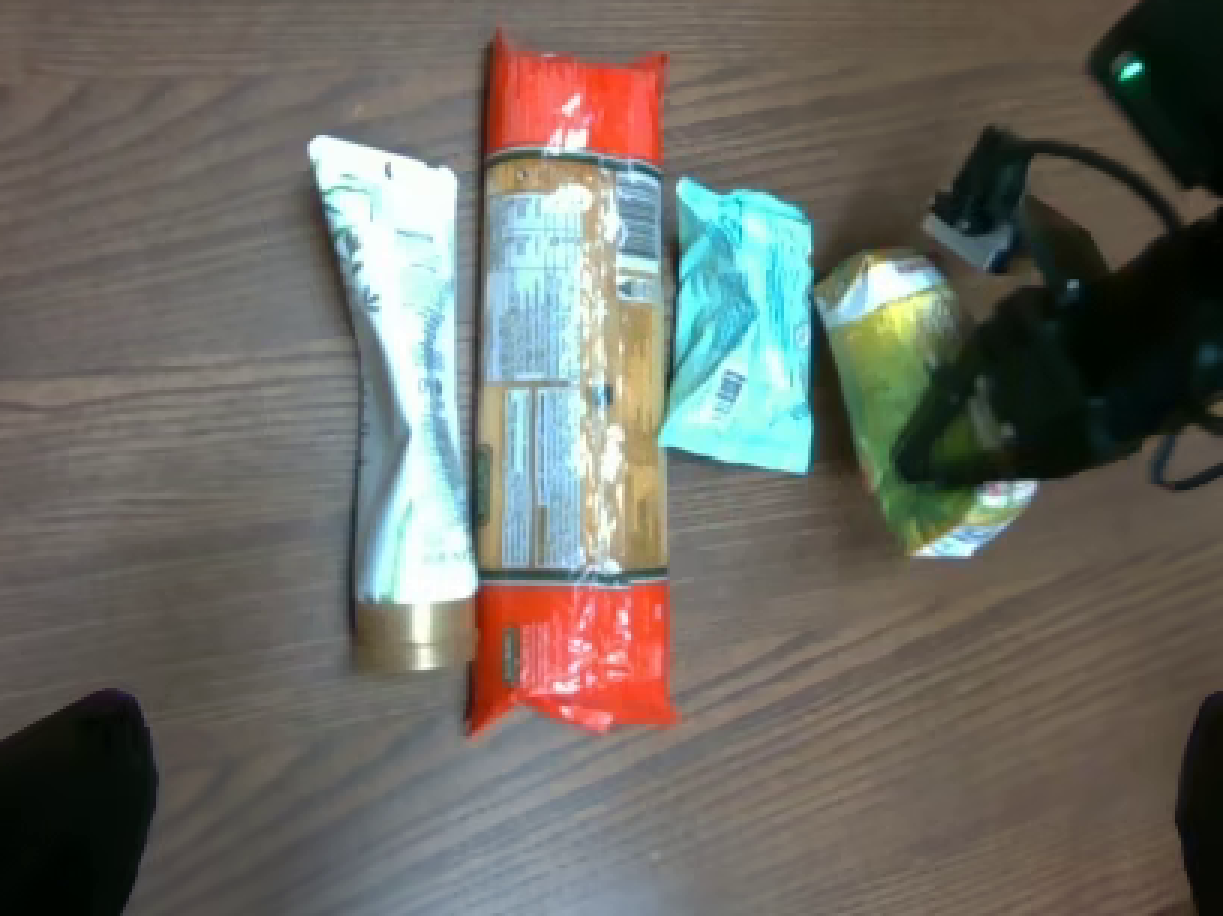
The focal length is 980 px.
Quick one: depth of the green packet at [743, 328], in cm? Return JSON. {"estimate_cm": 44.2}
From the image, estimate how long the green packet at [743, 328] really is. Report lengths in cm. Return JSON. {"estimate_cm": 12.2}
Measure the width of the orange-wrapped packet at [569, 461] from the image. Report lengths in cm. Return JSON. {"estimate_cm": 7.8}
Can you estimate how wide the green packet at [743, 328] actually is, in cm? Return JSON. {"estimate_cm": 6.2}
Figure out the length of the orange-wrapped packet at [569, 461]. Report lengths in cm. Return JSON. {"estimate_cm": 28.8}
